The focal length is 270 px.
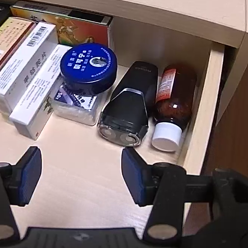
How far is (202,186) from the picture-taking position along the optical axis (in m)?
0.089

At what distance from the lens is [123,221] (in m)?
0.280

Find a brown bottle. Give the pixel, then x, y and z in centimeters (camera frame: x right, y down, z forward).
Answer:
[175,96], at (5.8, -3.0, 31.2)

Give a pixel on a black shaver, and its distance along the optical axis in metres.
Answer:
[126, 107], 0.311 metres

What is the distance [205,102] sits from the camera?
25.5cm

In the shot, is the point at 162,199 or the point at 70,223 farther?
the point at 70,223

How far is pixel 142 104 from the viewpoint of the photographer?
0.316m

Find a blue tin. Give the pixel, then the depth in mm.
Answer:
(89, 69), 311 mm

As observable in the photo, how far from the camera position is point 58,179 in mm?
303

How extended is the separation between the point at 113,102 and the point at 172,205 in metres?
0.250

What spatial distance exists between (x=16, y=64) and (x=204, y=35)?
210mm

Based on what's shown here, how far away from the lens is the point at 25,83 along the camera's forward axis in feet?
1.018

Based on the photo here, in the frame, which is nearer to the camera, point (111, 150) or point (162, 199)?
point (162, 199)

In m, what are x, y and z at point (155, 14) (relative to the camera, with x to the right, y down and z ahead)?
(0.035, -0.111, 0.275)

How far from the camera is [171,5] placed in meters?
0.268

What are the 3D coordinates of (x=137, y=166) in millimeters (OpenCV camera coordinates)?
(5, 16, 103)

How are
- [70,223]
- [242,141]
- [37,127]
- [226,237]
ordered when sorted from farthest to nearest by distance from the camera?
[242,141] > [37,127] > [70,223] > [226,237]

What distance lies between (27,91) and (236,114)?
60.7cm

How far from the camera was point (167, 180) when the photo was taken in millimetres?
87

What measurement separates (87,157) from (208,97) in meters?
0.148
